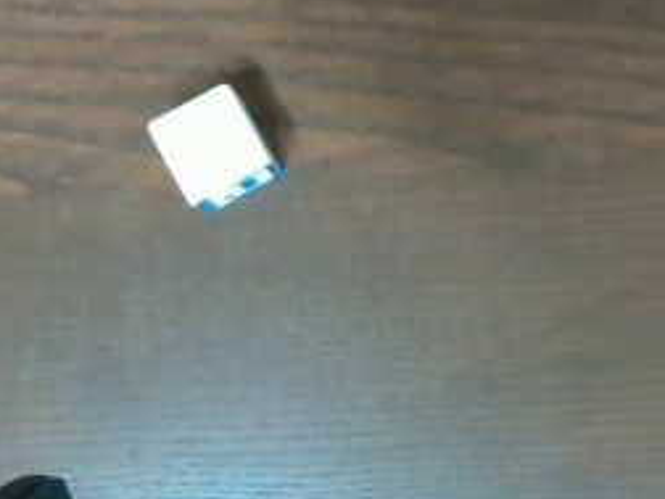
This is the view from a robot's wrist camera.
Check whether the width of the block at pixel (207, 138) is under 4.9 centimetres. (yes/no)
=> yes
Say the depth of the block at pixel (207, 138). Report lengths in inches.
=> 10.9 inches
